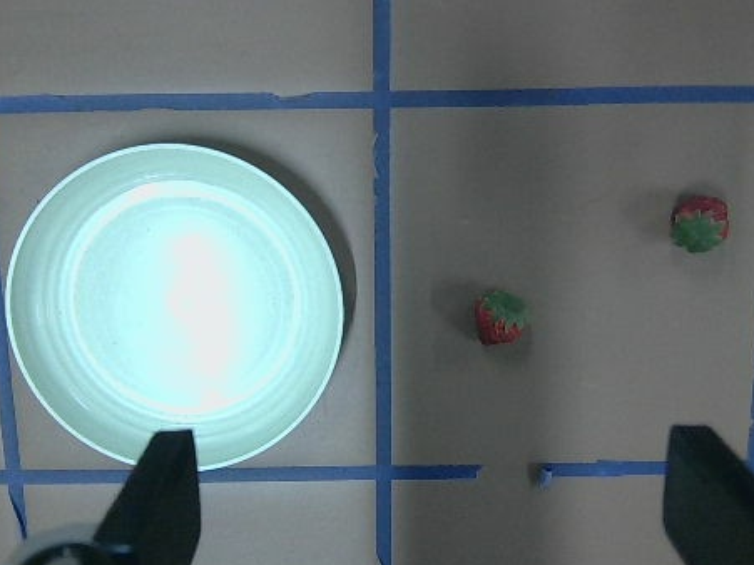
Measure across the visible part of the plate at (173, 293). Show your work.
Physical span ≈ 19.6 cm
Edge pixels: (8, 289), (341, 320)
Apparent span = √((341 - 8)² + (320 - 289)²) = 334 px
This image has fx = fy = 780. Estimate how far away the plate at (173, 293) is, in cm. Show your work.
Depth = focal length × physical span / apparent span = 780 × 19.6 / 334 = 45.8 cm
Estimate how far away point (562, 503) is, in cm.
50.9
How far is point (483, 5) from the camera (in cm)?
44.8
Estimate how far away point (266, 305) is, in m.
0.47
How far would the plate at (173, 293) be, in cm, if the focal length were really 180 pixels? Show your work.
Depth = focal length × physical span / apparent span = 180 × 19.6 / 334 = 10.6 cm
